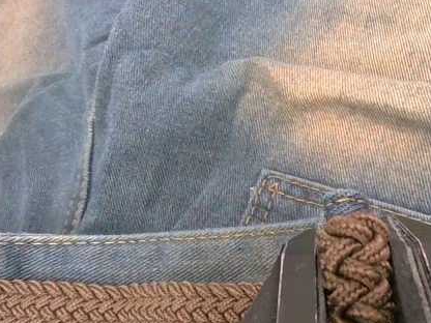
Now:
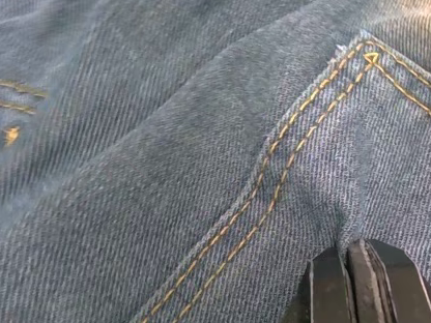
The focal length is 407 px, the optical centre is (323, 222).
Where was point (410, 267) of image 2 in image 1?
on the gripper
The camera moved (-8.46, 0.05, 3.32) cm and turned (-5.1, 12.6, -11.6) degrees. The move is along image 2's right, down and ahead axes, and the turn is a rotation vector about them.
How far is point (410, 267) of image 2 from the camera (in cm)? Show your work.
In image 1: it moves with the camera, so can't triangulate
Depth by eye: about 8.0 cm
